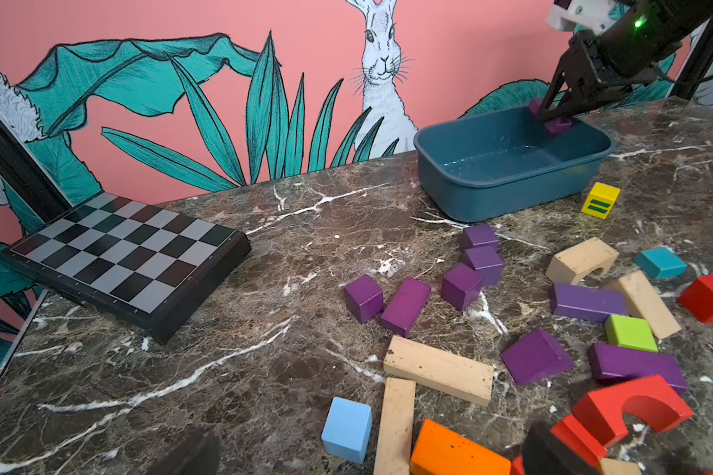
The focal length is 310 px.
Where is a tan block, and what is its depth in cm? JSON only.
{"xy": [591, 256], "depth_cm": 31.7}
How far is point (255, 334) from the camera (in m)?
0.31
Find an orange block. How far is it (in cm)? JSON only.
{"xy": [458, 466], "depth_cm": 20.1}
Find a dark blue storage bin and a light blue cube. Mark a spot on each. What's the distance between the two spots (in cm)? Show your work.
Dark blue storage bin: at (495, 165), depth ≈ 49.7 cm
Light blue cube: at (344, 436), depth ≈ 21.6 cm
Gap across the image ≈ 34.0 cm
Depth gap = 49.7 - 21.6 = 28.1 cm
Straight-line distance = sqrt(gap across the image^2 + depth gap^2) = sqrt(34.0^2 + 28.1^2) = 44.1 cm
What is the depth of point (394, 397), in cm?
24.9
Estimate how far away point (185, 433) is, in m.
0.25
